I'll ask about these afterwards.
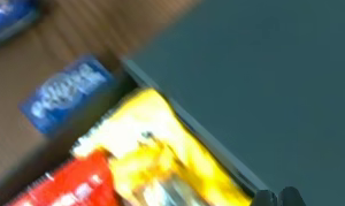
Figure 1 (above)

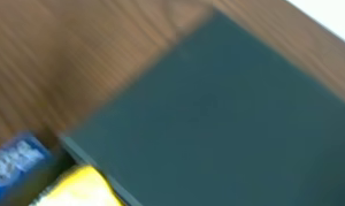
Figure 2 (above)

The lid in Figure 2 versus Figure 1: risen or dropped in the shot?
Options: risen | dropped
dropped

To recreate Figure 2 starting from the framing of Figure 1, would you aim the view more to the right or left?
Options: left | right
right

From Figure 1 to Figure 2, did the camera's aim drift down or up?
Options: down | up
up

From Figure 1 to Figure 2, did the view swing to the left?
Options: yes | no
no

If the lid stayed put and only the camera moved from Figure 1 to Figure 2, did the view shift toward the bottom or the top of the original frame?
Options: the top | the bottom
the top

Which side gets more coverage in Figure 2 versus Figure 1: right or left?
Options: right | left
right

